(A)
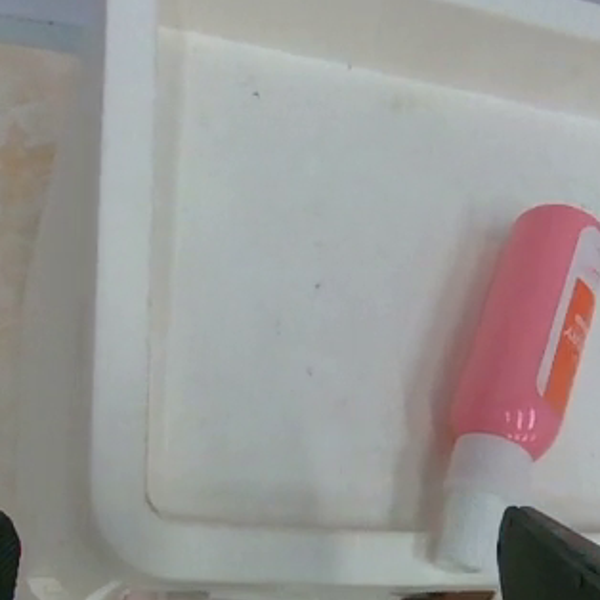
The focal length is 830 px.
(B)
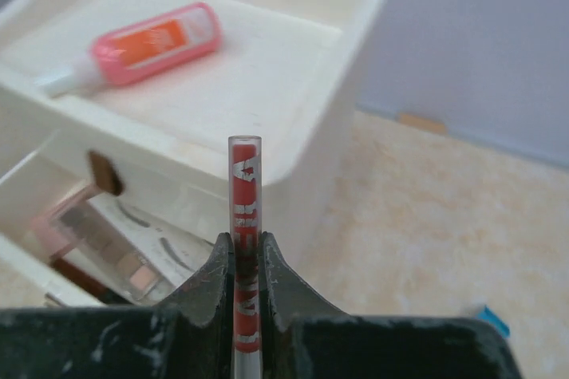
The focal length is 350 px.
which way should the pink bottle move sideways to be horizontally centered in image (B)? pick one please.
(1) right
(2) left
(1) right
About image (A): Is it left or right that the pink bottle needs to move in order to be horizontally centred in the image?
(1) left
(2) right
(1) left
